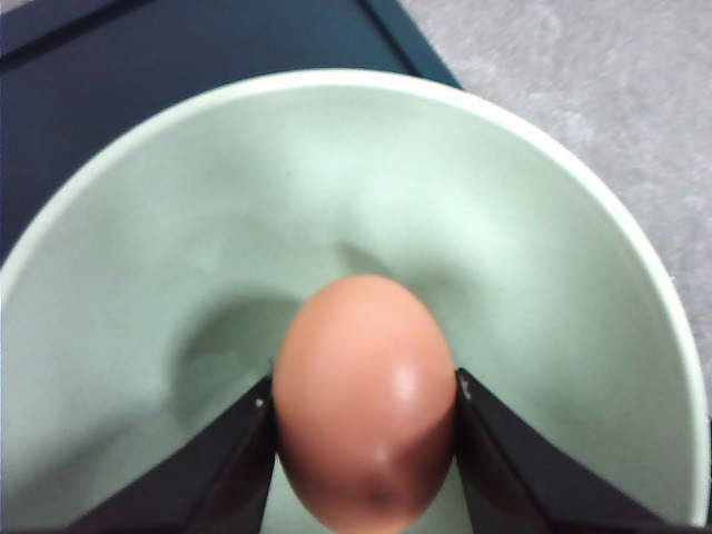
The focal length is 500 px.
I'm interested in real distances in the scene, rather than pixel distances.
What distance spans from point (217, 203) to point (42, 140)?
0.238ft

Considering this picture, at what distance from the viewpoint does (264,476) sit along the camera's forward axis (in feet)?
0.339

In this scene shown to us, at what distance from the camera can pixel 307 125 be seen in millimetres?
110

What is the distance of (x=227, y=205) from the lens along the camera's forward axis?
12.0 cm

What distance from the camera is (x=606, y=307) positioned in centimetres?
11.2

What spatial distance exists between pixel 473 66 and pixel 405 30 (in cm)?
2.7

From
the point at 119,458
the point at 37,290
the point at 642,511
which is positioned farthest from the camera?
the point at 119,458

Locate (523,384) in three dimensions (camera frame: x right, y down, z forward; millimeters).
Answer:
(39, 30, 130)

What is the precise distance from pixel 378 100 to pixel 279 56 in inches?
2.96

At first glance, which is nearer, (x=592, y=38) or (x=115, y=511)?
(x=115, y=511)

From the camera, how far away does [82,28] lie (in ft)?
0.519

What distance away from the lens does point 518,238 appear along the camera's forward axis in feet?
0.401

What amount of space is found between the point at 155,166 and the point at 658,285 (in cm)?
10.5

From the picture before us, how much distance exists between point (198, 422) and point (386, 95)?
9.9cm

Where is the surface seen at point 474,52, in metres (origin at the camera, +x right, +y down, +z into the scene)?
(0.037, -0.075, 0.179)

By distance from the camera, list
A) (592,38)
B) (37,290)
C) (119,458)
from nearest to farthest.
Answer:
(37,290), (119,458), (592,38)

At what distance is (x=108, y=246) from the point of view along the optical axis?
0.338 feet

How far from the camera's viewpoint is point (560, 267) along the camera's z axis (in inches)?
4.64

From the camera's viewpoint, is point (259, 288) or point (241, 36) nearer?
point (259, 288)

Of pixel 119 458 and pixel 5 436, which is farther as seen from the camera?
pixel 119 458

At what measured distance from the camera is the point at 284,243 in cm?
13.9

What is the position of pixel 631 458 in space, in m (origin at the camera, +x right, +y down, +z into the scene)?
(0.054, 0.040, 0.106)
